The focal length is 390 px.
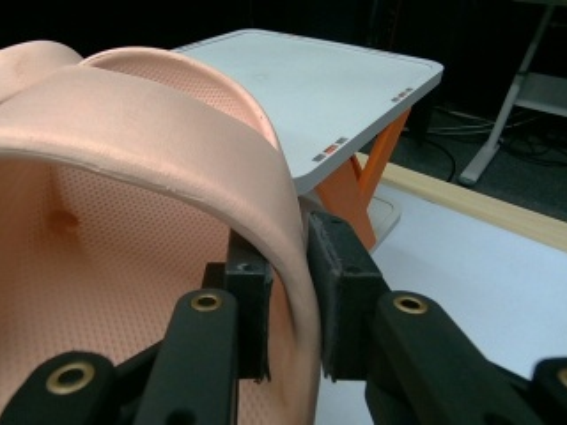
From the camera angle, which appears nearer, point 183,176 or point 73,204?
point 183,176

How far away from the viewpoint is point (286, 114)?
27.2cm

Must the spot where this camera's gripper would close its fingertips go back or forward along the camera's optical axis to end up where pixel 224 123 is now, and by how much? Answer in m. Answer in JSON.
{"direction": "back", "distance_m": 0.020}

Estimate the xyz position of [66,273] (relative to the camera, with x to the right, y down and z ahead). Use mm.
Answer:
(-88, 25, 147)

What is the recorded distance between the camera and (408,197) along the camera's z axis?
0.499m

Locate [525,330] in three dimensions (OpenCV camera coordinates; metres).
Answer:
(0.208, 0.102, 0.352)

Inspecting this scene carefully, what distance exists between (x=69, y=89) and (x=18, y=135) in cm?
2.0

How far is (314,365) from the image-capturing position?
0.279 feet

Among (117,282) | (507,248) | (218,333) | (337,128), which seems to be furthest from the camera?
(507,248)

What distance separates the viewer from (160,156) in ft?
0.227

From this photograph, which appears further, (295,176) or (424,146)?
(424,146)

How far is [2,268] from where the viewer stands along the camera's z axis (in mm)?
119

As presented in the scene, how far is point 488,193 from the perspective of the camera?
5.565 feet

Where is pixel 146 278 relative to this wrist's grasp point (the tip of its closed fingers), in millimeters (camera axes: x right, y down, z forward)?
(-55, 21, 43)

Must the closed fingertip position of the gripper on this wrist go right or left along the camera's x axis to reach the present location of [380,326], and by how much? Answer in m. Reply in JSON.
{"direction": "right", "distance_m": 0.018}

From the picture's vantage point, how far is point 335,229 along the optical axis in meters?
0.093

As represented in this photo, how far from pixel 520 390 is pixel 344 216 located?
0.232 metres

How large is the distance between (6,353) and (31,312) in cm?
1.8

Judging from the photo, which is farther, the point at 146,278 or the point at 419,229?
the point at 419,229

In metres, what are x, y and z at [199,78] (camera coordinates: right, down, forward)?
(-0.036, -0.057, 0.162)

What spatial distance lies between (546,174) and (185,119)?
6.969 feet

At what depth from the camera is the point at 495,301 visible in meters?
0.375

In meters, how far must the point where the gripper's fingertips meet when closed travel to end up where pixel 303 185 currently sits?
0.102

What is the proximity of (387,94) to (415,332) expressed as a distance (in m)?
0.272

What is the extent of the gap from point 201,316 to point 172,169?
27mm

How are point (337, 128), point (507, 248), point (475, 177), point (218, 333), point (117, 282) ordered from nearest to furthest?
1. point (218, 333)
2. point (117, 282)
3. point (337, 128)
4. point (507, 248)
5. point (475, 177)

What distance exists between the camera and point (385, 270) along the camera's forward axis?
39.9 centimetres
